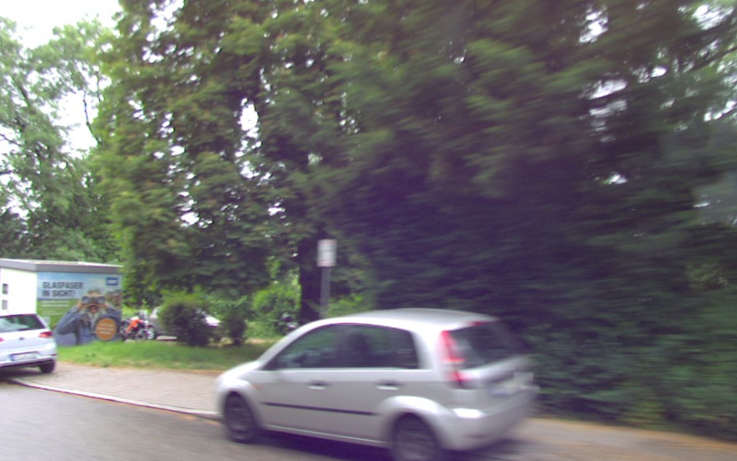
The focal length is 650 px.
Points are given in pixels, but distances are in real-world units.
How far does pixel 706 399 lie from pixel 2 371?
12954 millimetres

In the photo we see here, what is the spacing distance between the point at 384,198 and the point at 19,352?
9066 millimetres

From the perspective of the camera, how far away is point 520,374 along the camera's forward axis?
6124mm

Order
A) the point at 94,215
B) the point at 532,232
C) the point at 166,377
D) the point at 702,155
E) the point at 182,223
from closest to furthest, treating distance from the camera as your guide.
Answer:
1. the point at 702,155
2. the point at 532,232
3. the point at 166,377
4. the point at 182,223
5. the point at 94,215

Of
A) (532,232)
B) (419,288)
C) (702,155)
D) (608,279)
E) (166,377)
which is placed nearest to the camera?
(702,155)

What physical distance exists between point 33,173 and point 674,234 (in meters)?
43.1

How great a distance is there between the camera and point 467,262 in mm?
8772

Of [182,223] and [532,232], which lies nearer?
[532,232]

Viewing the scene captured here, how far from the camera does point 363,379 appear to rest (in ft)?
20.4

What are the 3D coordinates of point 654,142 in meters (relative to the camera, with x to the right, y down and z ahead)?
(3.14, -0.92, 7.32)

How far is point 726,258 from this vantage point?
713cm

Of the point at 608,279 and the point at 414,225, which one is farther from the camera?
the point at 414,225

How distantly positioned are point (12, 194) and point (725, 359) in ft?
129

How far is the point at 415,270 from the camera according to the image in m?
9.36

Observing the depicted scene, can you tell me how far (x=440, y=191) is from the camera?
8982 millimetres

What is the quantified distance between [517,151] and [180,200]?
1093cm

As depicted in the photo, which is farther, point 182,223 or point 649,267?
point 182,223

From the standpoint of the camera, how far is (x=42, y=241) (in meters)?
41.3

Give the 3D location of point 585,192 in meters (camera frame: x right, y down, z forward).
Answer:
(2.57, -0.42, 7.84)

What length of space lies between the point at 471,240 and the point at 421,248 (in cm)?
82

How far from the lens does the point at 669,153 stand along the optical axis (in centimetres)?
729

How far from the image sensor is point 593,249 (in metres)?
7.72

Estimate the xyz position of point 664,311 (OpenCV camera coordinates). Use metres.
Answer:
(3.32, 0.89, 7.29)
